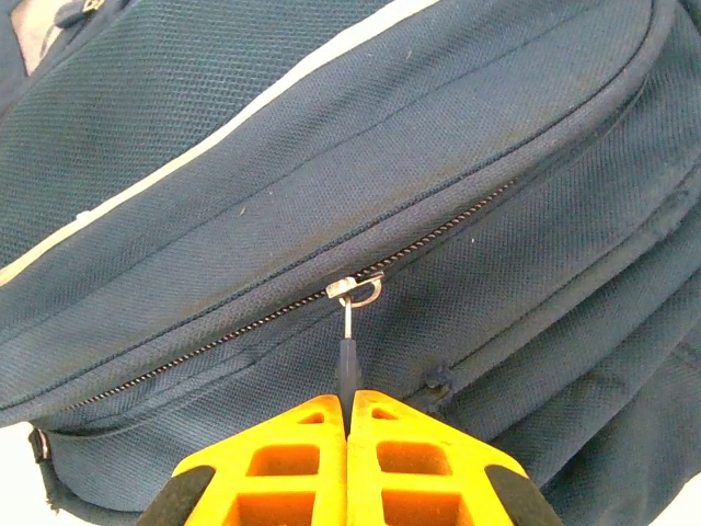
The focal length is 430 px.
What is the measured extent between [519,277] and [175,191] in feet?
0.30

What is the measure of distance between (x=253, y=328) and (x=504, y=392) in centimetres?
7.0

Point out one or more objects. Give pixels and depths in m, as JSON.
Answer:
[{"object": "metal slider", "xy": [356, 289], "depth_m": 0.103}]

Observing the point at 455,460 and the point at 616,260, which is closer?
the point at 455,460

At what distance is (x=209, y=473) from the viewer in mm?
62

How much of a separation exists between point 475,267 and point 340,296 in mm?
35

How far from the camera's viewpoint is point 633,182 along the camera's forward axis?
10.3 cm

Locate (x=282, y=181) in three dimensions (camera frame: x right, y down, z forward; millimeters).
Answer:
(-16, -20, 108)

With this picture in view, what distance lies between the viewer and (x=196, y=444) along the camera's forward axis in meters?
0.12

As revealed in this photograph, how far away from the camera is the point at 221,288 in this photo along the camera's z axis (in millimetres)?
103

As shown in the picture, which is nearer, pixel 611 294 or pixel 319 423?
pixel 319 423

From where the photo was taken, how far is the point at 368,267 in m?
0.10

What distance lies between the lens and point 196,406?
0.12 meters

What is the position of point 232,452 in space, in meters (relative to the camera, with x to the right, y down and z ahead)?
(-0.018, 0.030, 0.068)

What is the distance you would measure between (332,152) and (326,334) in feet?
0.15

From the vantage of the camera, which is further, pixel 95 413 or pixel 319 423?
pixel 95 413

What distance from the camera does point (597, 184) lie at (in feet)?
0.34

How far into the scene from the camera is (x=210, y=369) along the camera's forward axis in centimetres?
11.4
